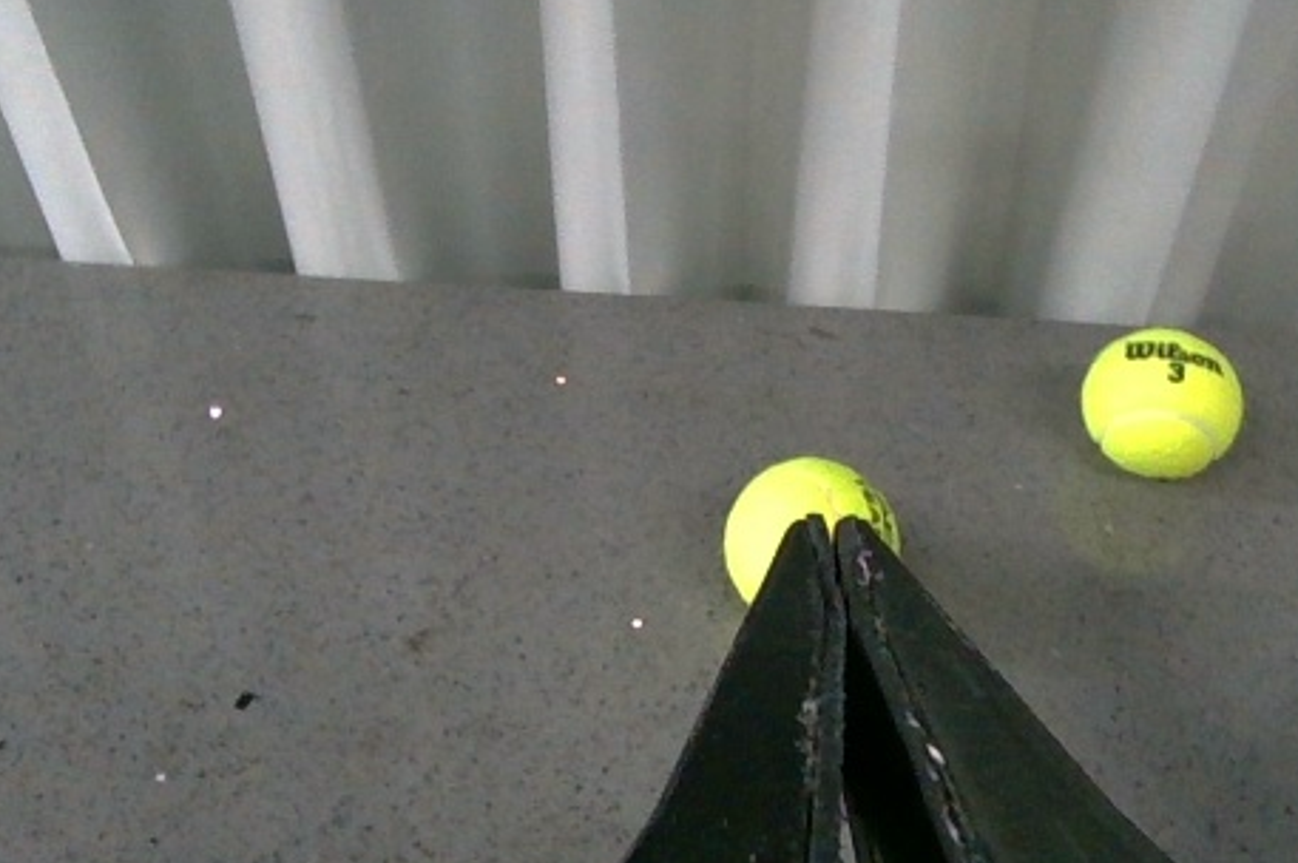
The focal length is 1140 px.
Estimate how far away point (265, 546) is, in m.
0.482
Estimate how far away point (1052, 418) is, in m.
0.573
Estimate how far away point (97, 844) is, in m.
0.370
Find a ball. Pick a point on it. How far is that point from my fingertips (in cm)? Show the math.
Where the fingertips would meet: at (802, 561), depth ≈ 10.2 cm
Ball: at (1163, 393), depth ≈ 50.2 cm
Ahead = object depth − fingertip depth = 50.2 − 10.2 = 40.0 cm
Right of the fingertips ≈ 19.5 cm
Down from the fingertips ≈ 1.0 cm
Distance = √(ahead² + right² + down²) = √(40.0² + 19.5² + 1.0²) = 44.5 cm
